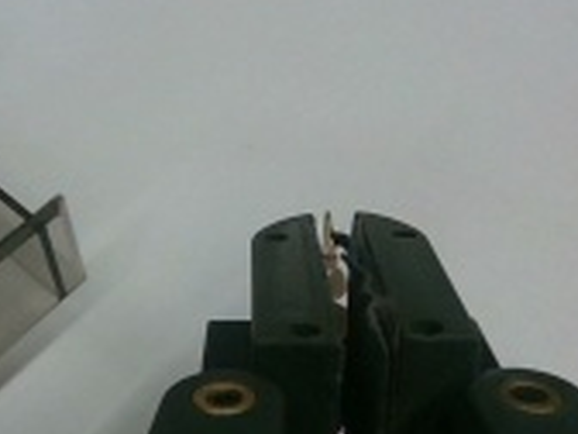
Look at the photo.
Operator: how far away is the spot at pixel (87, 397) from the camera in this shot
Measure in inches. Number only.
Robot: 6.9
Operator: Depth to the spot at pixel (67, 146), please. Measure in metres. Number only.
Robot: 0.224
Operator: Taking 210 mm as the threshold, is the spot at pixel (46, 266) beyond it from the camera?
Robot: No
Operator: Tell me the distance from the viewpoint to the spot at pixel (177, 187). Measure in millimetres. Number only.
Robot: 216
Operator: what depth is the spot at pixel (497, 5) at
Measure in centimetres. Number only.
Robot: 27.0
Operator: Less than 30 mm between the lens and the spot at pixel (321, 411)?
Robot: No
